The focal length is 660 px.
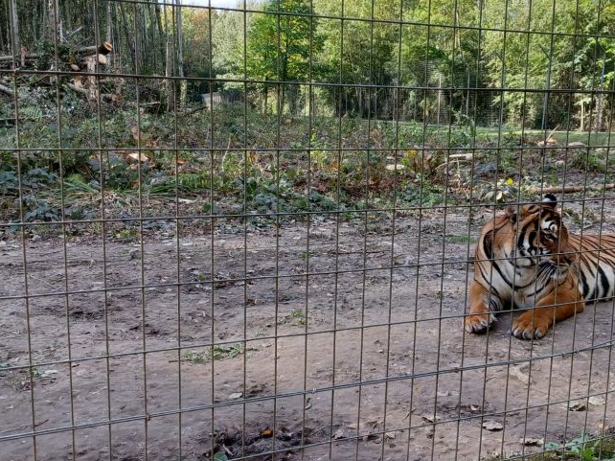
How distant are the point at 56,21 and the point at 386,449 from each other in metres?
2.31

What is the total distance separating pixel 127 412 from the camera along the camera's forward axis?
3.56m

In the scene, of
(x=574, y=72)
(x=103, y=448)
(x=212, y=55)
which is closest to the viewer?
(x=212, y=55)

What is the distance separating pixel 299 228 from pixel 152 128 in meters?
5.40

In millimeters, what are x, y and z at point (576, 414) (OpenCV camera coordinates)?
(1441, 989, 3442)

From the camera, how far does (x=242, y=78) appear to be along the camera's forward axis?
2053 millimetres

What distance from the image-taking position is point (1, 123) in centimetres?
751

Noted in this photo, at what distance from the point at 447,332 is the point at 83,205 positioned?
4442 millimetres

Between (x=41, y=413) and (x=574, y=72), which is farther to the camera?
(x=41, y=413)

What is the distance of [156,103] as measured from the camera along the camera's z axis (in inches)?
102

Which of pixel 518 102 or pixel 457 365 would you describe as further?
pixel 457 365

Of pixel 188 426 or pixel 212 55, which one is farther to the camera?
pixel 188 426

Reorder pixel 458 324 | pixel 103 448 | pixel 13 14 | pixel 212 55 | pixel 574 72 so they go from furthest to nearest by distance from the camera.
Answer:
pixel 458 324, pixel 103 448, pixel 574 72, pixel 212 55, pixel 13 14

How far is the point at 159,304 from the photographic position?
537 centimetres

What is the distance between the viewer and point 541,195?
3.01 meters

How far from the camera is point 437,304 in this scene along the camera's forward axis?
17.1ft

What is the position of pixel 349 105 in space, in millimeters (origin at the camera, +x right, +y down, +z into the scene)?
(165, -487, 2571)

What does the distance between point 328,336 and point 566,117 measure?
2796 millimetres

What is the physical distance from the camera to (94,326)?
4.90 metres

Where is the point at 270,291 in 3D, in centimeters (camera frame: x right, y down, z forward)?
(-30, 52, 569)

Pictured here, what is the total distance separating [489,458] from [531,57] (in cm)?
194

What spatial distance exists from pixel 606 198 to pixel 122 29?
186cm

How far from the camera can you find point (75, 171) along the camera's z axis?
8.71 meters
